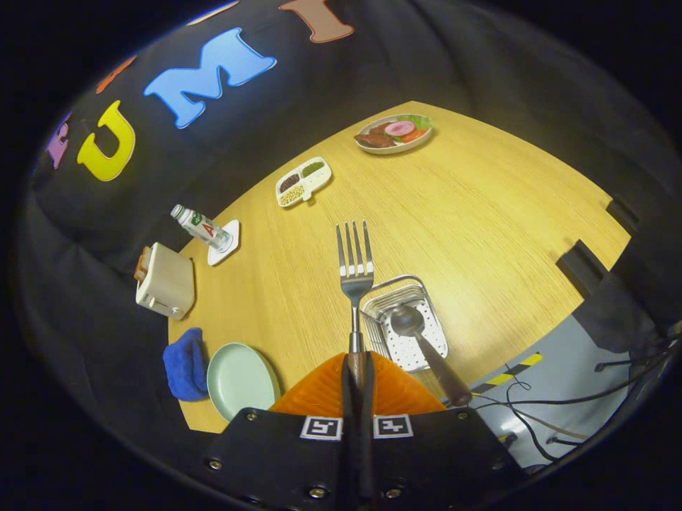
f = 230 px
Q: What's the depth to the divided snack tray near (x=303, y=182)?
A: 57.4 centimeters from the camera.
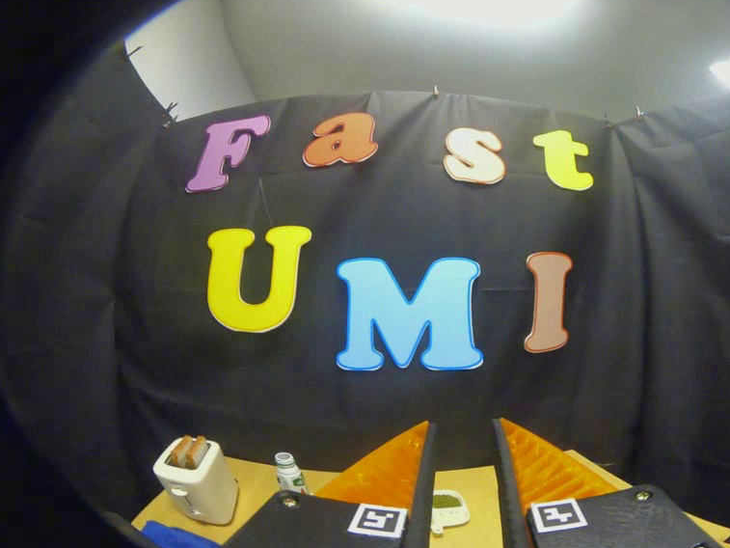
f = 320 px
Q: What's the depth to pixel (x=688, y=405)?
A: 40.3 centimeters from the camera.
